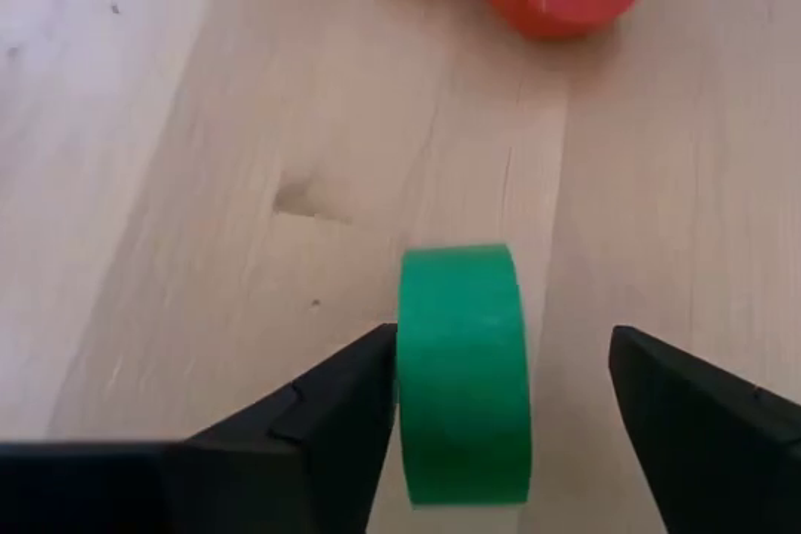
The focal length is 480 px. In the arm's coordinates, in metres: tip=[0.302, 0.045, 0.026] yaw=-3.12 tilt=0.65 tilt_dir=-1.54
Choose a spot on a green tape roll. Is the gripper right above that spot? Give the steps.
Green tape roll: pixel (457, 370)
Spot straight below the gripper: (513, 350)
Error right in the image ≈ -0.012 m
Error up in the image ≈ -0.006 m
Image right, in the arm's axes = (cos(yaw), sin(yaw)) = (cos(-3.12), sin(-3.12)) = (-1.000, -0.022)
Image up, in the arm's axes = (-sin(yaw), cos(yaw)) = (0.022, -1.000)
Move = error right * image right + error up * image up = -0.012 * (-1.000, -0.022) + (-0.006) * (0.022, -1.000) = (0.012, 0.006) m
Goal = tip + move = (0.302, 0.045) + (0.012, 0.006) = (0.314, 0.051) m
Length of the move = sqrt(0.012^2 + 0.006^2) = 0.013 m
Lined up (within 0.02 m)? 0.013 < 0.02, so yes
